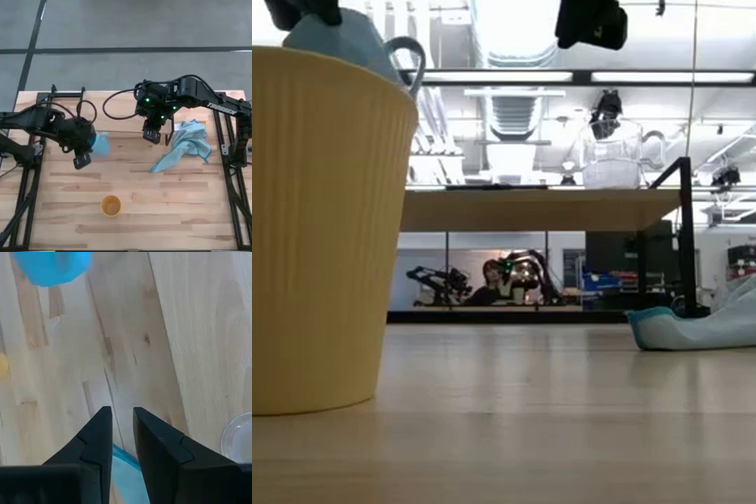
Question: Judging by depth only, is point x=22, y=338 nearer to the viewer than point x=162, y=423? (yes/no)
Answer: No

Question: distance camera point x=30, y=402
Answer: 404 millimetres

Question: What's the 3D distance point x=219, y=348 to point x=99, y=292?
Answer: 252 millimetres

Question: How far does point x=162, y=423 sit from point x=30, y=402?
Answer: 368 millimetres

